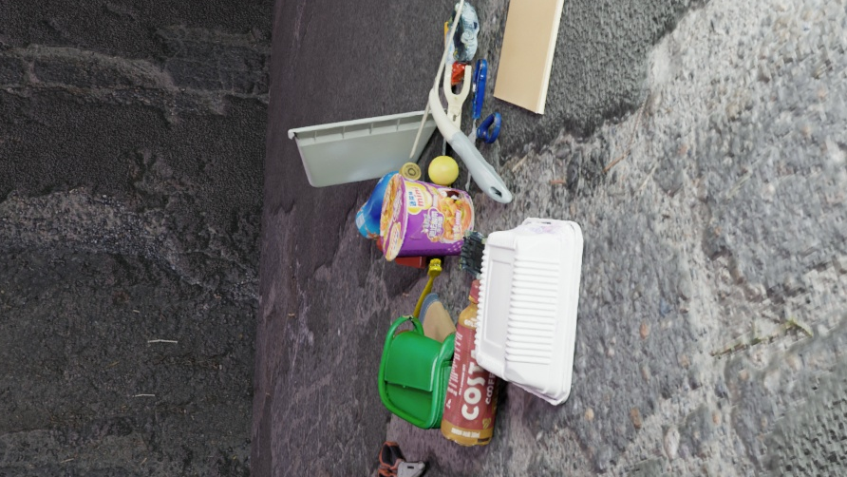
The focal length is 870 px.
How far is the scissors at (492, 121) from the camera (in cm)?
109.2
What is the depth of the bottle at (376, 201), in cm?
136.6
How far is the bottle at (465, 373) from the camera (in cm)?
94.9
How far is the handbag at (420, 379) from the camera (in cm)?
103.8
